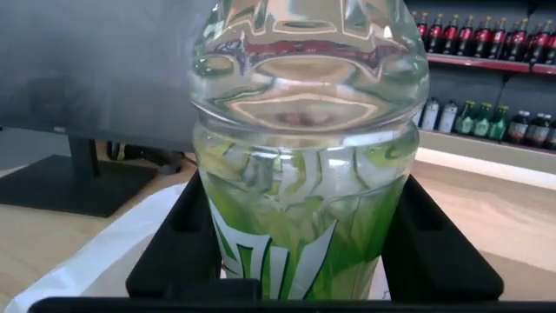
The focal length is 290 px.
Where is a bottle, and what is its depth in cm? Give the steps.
Location: (450, 30)
Opposite edges: (449, 54), (451, 20)
Apparent span = √((451 - 449)² + (54 - 20)²) = 34 px
True span ≈ 15.6 cm
Distance from the camera = focal length × true span / apparent span = 290 × 15.6 / 34 = 133.1 cm
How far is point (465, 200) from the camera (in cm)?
45.2
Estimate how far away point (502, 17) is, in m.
1.322
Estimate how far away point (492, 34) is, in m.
1.317
